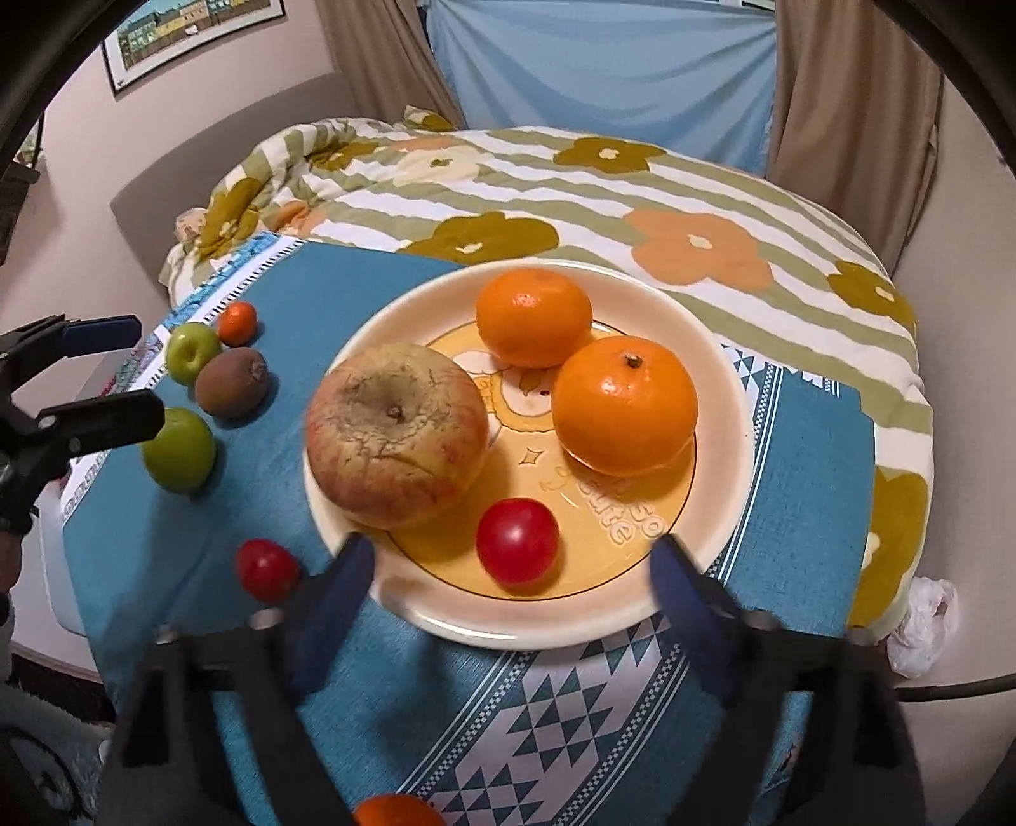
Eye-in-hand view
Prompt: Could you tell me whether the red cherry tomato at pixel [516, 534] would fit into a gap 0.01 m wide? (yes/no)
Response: no

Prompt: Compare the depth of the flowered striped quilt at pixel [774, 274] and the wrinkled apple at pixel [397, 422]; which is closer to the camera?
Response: the wrinkled apple

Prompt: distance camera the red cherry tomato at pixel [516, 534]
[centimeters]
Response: about 12.7 cm

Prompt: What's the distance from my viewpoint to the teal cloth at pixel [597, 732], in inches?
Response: about 4.5 in

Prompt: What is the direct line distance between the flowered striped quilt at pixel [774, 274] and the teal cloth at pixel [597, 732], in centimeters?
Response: about 70.1 cm

